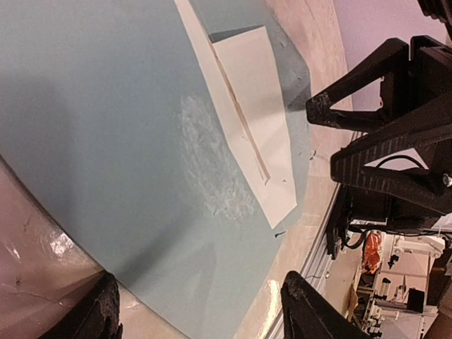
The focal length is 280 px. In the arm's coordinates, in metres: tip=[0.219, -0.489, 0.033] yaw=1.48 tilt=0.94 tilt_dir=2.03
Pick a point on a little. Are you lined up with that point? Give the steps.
Little: pixel (248, 106)
Spot straight below the gripper: (155, 269)
Gap right in the picture ≈ 0.070 m
Gap up in the picture ≈ 0.073 m
Picture right, in the arm's axes = (cos(yaw), sin(yaw)) = (cos(1.48), sin(1.48)) = (0.091, 0.996)
Picture up, in the arm's axes = (-sin(yaw), cos(yaw)) = (-0.996, 0.091)
Move = gap right × picture right + gap up × picture up = 0.070 × (0.091, 0.996) + 0.073 × (-0.996, 0.091) = (-0.066, 0.076) m
Goal = tip + move = (0.219, -0.489) + (-0.066, 0.076) = (0.153, -0.413) m
Length of the move = √((-0.066)² + 0.076²) = 0.101 m
Lined up (within 0.02 m)? 0.101 ≥ 0.02, so no
